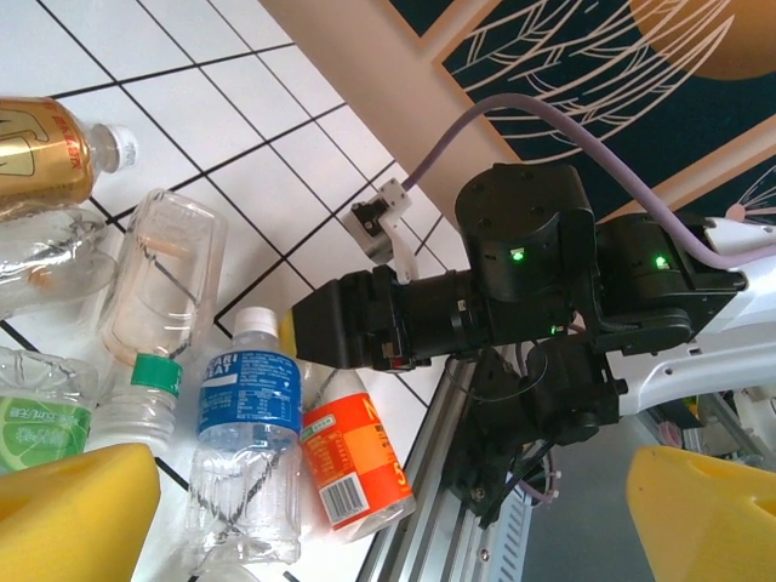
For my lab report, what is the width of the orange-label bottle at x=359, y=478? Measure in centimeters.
Roughly 5 cm
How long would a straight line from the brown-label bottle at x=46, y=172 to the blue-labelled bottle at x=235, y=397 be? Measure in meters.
Roughly 0.17 m
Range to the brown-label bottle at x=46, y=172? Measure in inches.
Roughly 11 in
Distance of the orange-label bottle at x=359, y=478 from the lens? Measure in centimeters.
Roughly 31 cm
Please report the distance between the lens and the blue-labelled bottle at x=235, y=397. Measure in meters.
Roughly 0.28 m
